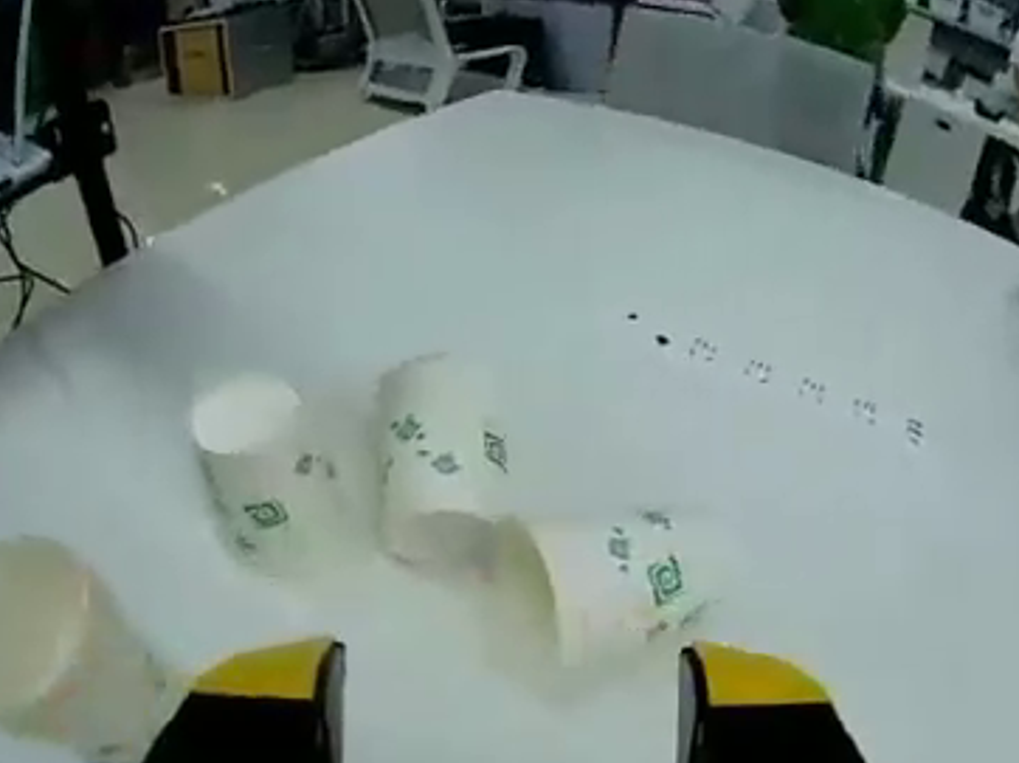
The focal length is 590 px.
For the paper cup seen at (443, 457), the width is 5.7 cm.
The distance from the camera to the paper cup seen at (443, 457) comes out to 25.4 cm.
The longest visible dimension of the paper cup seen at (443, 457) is 10.2 cm.
